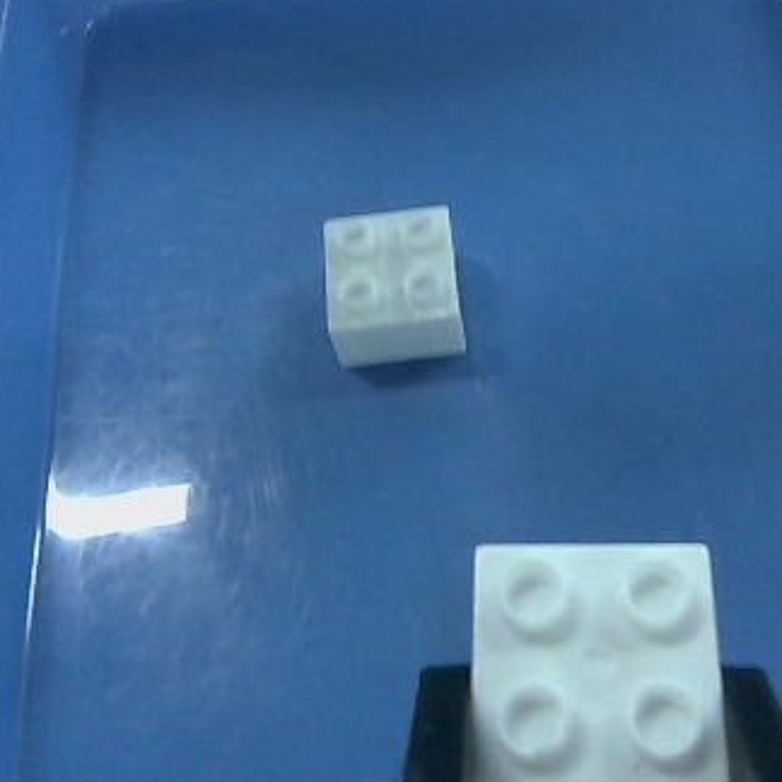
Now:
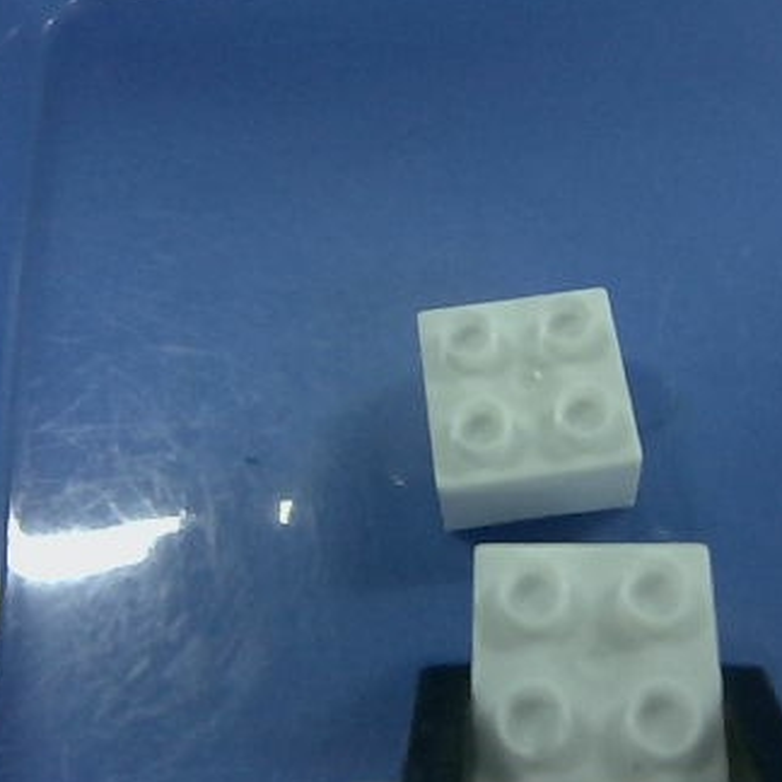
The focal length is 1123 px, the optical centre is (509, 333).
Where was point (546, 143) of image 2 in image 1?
[432, 114]
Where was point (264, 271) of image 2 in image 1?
[232, 199]
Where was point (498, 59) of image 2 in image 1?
[404, 54]
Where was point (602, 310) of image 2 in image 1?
[443, 220]
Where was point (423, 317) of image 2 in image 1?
[327, 226]
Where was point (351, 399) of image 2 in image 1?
[285, 283]
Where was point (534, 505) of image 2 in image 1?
[394, 346]
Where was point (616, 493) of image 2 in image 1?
[443, 338]
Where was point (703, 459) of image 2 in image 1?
[514, 324]
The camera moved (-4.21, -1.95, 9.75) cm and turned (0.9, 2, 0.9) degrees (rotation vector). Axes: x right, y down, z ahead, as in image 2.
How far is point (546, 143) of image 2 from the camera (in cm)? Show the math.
Match in image 1: (432, 114)
Lens distortion: small
Without the rotation = (432, 114) rotated by (-0.9, -2, -0.9) degrees = (389, 133)
Shift in x = 389 − 546 = -157 px
Pixels from centre = 389 − 509 = -120 px
Depth = (focal length × move right − pixels from centre × move ahead) ÷ shift = (1123 × (-4.21) − (-120) × 9.75) ÷ (-157) = (-4727.83 − (-1170)) ÷ (-157) = -3557.83 ÷ (-157) = 22.7 cm
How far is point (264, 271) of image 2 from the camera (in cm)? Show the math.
Match in image 1: (232, 199)
Lens distortion: small
Without the rotation = (232, 199) rotated by (-0.9, -2, -0.9) degrees = (189, 220)
Shift in x = 189 − 264 = -75 px
Pixels from centre = 189 − 509 = -320 px
Depth = (focal length × move right − pixels from centre × move ahead) ÷ shift = (1123 × (-4.21) − (-320) × 9.75) ÷ (-75) = (-4727.83 − (-3120)) ÷ (-75) = -1607.83 ÷ (-75) = 21.4 cm
